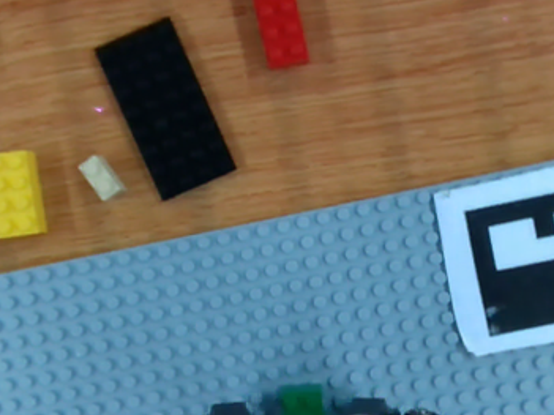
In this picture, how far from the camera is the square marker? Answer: Its depth is about 11 in.
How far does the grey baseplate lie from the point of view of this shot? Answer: The grey baseplate sits about 11 in away.
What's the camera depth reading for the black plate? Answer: Depth: 11 in.
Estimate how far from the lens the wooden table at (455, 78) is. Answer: Estimated at 11 in.
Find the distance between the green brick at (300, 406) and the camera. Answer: About 11 in.
